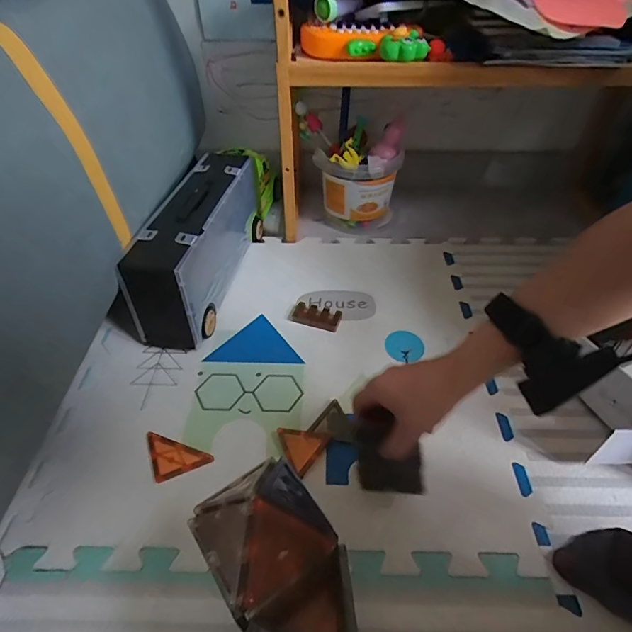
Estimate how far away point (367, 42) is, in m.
0.630
